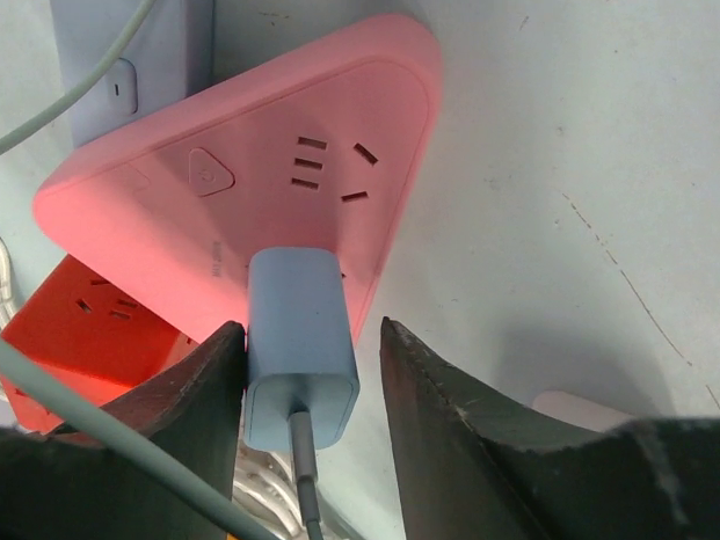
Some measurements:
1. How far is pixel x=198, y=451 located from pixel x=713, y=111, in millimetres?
136 mm
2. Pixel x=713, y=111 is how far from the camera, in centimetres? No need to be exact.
12 cm
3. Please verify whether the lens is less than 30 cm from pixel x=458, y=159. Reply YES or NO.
YES
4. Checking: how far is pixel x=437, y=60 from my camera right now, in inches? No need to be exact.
5 in
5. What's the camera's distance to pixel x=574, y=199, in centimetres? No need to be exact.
15 cm
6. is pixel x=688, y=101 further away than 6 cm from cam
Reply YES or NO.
YES
